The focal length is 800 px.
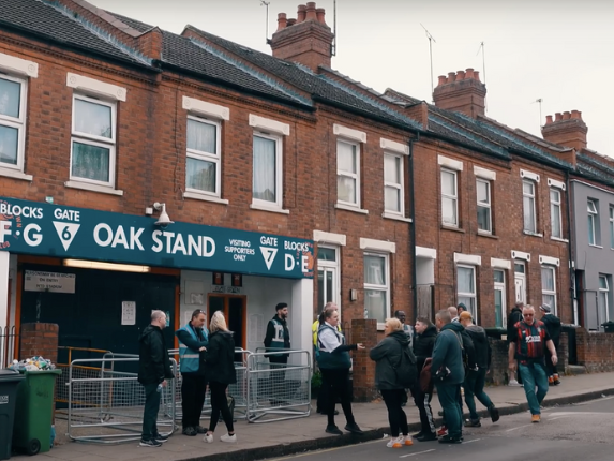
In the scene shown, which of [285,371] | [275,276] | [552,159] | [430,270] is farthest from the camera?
[552,159]

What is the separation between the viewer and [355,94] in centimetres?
2348

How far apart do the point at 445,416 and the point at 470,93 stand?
22.1 m

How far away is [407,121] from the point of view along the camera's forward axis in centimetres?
2159

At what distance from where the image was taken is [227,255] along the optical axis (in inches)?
621

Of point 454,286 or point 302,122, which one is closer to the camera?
point 302,122

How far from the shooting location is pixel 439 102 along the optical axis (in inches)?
1274

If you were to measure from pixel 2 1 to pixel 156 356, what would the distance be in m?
8.55

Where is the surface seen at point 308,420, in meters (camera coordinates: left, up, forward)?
(-0.02, -3.15, 13.20)

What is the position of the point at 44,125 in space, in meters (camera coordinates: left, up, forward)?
(4.50, 1.79, 13.43)

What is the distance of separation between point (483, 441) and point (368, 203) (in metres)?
8.65

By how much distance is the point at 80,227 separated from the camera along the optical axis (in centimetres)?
1340

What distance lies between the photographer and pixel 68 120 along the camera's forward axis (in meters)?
13.8

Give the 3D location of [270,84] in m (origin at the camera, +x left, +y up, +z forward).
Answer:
(0.88, 3.50, 19.04)

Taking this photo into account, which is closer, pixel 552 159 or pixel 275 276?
pixel 275 276

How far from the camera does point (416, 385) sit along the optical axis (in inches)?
467

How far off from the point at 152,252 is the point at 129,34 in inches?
181

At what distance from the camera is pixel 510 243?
24.1 metres

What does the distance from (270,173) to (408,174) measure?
4.69 m

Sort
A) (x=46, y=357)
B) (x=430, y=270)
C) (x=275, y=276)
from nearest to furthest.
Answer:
(x=46, y=357) < (x=275, y=276) < (x=430, y=270)

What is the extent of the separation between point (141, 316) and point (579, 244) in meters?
17.4

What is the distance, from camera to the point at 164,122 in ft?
50.0

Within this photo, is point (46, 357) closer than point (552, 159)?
Yes
